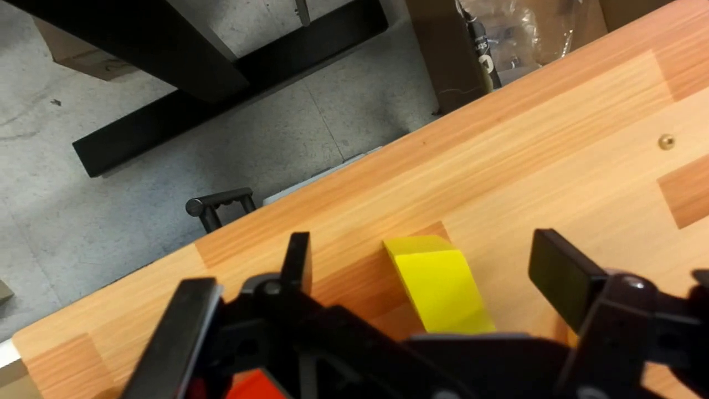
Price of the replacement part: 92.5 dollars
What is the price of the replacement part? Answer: 92.5 dollars
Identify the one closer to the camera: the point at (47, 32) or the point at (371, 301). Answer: The point at (371, 301)
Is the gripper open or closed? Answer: It is open.
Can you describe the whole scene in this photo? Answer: A black gripper is over a wooden tabletop, with a bright yellow object between its jaws and something red partly hidden near the bottom edge. Beyond the table edge there is a grey tiled floor with a black metal stand or leg. Cardboard boxes are also in view, one of them holding clear plastic packaging.
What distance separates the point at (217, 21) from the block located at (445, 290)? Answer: Approx. 753 millimeters
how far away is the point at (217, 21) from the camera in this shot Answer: Approx. 758 millimeters
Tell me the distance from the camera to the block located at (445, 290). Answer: Approx. 170 millimeters
